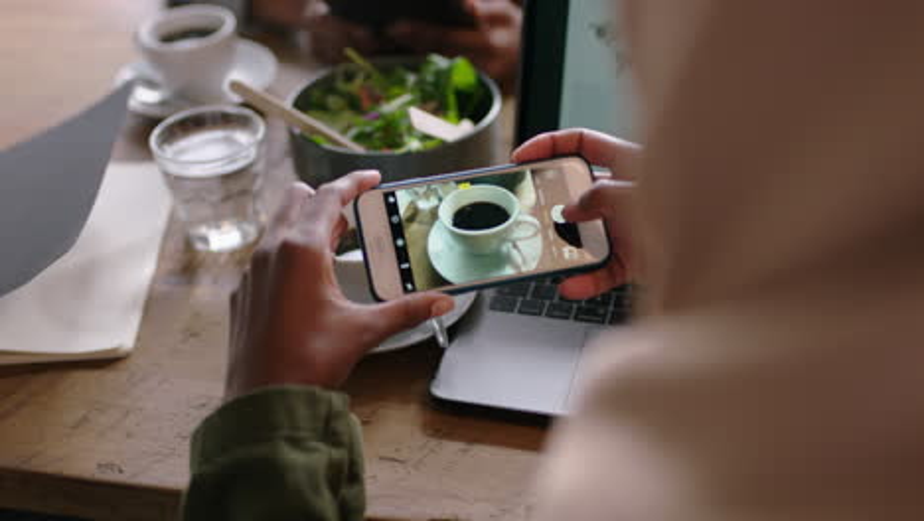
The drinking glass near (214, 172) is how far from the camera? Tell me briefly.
I'd say 1088 mm.
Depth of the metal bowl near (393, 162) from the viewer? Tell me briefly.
Its depth is about 1044 mm.
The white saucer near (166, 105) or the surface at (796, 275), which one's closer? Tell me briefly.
The surface at (796, 275) is closer.
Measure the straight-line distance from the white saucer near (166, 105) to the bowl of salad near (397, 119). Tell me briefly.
About 245 mm apart.
